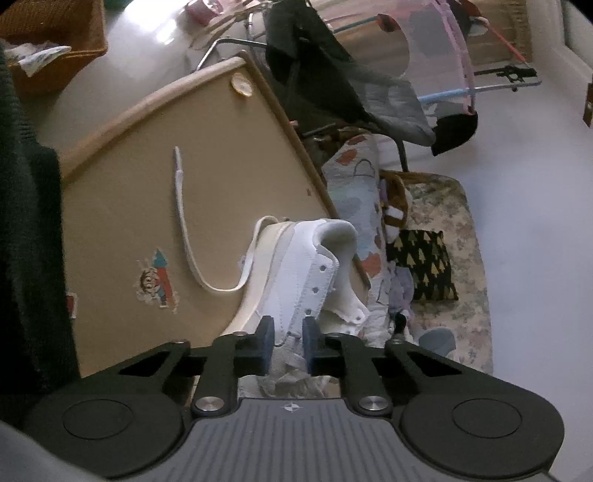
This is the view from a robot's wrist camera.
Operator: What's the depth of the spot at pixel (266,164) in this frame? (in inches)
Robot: 12.0 in
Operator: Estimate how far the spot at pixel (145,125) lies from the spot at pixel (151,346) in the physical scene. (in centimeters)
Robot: 15.1 cm
